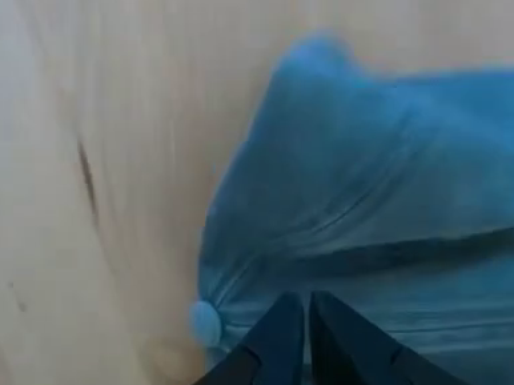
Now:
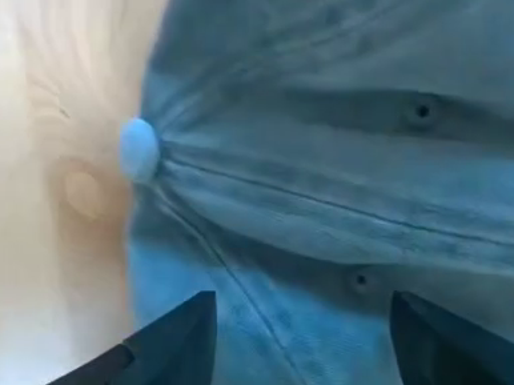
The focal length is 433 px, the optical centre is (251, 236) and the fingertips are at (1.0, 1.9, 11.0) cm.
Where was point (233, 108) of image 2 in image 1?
[263, 280]
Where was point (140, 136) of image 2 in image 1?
[205, 313]
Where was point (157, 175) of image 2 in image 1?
[222, 337]
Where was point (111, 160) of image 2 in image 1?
[184, 334]
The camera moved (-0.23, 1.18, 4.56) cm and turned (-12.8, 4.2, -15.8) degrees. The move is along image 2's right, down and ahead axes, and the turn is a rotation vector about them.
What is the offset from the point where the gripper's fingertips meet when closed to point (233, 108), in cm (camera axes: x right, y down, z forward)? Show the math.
In image 1: (263, 280)
Lens distortion: small
With the camera's turn undone = (263, 280) rotated by (12.8, -4.2, 15.8) degrees = (232, 181)
Shift in y = 181 - 108 = 73 px
Pixels from centre = 181 - 236 = -55 px
Depth = (focal length * move down - pixels from centre * move ahead) / shift = (433 * 1.18 - (-55) * 4.56) / 73 = (510.94 - (-250.8)) / 73 = 761.74 / 73 = 10.4 cm
Right of the camera = (x - centre x) * depth / focal length = (233 - 251) * 10.4 / 433 = -0.4 cm
Down from the camera = (y - centre y) * depth / focal length = (108 - 236) * 10.4 / 433 = -3.1 cm
Offset = (right, down, depth) - fingertips = (-0.4, -3.1, 10.4) - (1.0, 1.9, 11.0) = (-1.4, -5.0, -0.6) cm
Would closing now pinch that exact spot? no
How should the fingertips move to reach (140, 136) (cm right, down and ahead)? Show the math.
In image 1: (205, 313)
Lens distortion: small
With the camera's turn undone = (205, 313) rotated by (12.8, -4.2, 15.8) degrees = (168, 197)
Shift in y = 197 - 136 = 61 px
Pixels from centre = 197 - 236 = -39 px
Depth = (focal length * move down - pixels from centre * move ahead) / shift = (433 * 1.18 - (-39) * 4.56) / 61 = (510.94 - (-177.84)) / 61 = 688.78 / 61 = 11.3 cm
Right of the camera = (x - centre x) * depth / focal length = (140 - 251) * 11.3 / 433 = -2.9 cm
Down from the camera = (y - centre y) * depth / focal length = (136 - 236) * 11.3 / 433 = -2.6 cm
Offset = (right, down, depth) - fingertips = (-2.9, -2.6, 11.3) - (1.0, 1.9, 11.0) = (-3.9, -4.5, 0.3) cm
Would closing now pinch that exact spot? no
